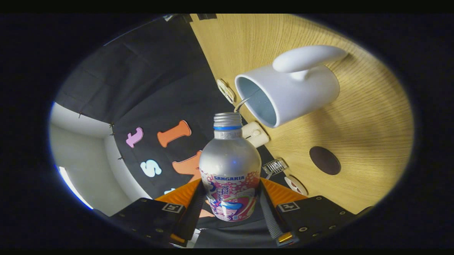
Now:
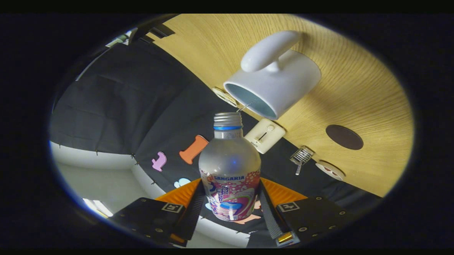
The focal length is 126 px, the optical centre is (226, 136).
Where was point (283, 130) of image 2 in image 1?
[268, 138]
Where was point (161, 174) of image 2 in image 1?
[131, 151]
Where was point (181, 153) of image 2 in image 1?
[159, 134]
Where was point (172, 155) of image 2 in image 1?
[149, 133]
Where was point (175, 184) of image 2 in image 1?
[142, 164]
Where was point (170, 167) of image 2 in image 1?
[143, 145]
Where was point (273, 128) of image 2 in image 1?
[259, 134]
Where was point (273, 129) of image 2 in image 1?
[258, 135]
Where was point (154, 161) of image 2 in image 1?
[130, 135]
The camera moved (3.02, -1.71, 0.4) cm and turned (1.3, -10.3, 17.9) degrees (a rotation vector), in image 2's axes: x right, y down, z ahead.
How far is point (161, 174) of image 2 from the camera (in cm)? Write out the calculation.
Same point in image 1: (131, 151)
Lens distortion: too large to triangulate
Depth by eye ≈ 104.5 cm
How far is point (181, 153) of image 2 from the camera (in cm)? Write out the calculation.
Same point in image 1: (159, 134)
Lens distortion: too large to triangulate
Depth by eye ≈ 97.0 cm
